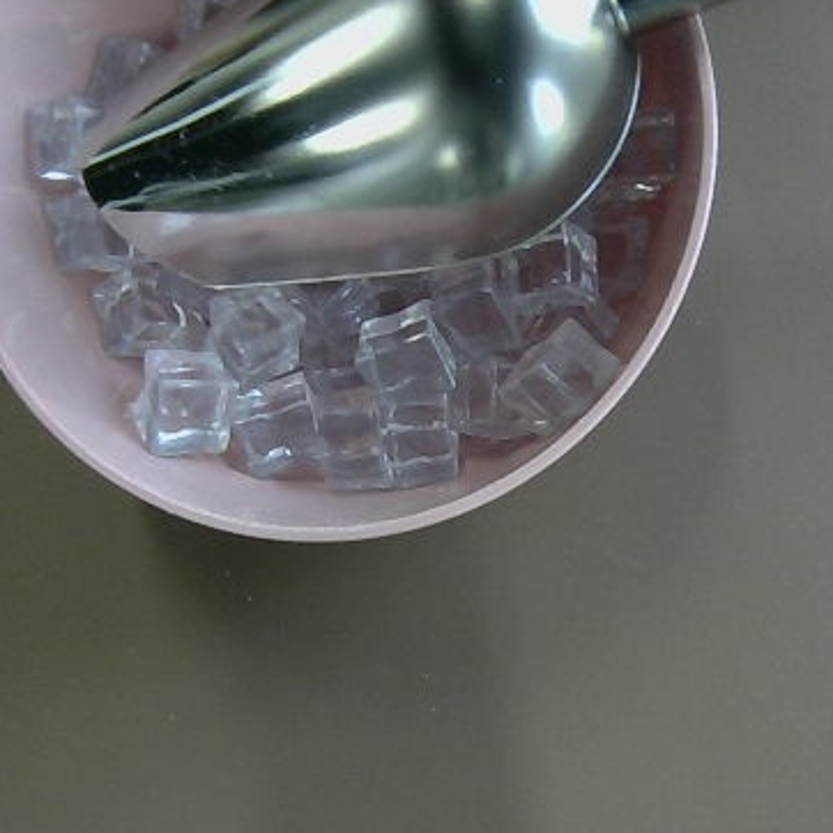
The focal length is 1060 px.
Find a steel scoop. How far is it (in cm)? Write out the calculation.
Location: (332, 132)
Edges: (93, 139), (622, 139)
Size in the image = 622 - 93 = 529 px
Real size ≈ 14.7 cm
Distance = focal length · real size / size in the image = 1060 · 14.7 / 529 = 29.5 cm
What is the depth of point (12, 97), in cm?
29.9
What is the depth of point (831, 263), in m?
0.36
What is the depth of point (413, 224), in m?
0.28
